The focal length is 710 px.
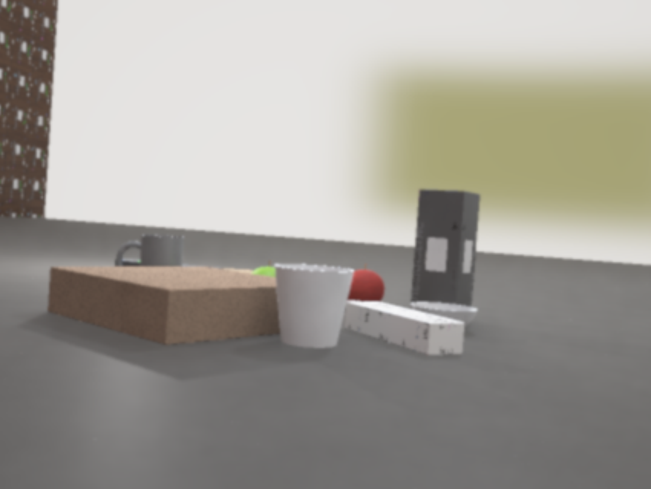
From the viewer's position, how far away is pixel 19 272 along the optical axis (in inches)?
52.10

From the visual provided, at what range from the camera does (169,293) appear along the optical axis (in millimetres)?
708

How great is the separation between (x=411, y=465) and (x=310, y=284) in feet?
1.166

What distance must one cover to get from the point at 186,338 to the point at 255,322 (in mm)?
97

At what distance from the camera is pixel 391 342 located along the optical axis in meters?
0.825

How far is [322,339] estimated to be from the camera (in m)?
0.760

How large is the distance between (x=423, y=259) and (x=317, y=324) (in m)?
0.333

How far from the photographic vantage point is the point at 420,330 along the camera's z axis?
2.556 feet

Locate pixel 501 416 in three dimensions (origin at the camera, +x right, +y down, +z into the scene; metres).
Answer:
(0.130, 0.128, 0.532)

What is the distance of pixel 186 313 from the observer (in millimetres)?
726

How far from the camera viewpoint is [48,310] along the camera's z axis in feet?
2.841

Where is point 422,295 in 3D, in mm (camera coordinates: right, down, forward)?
(141, 75, 1046)

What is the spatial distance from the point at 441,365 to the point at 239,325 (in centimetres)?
22.4

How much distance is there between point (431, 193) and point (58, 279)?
1.718ft

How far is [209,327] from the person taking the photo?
29.53 inches

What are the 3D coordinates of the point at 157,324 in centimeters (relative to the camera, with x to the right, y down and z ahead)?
(-17.1, 8.2, 71.9)

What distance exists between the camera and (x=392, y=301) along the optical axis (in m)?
1.297
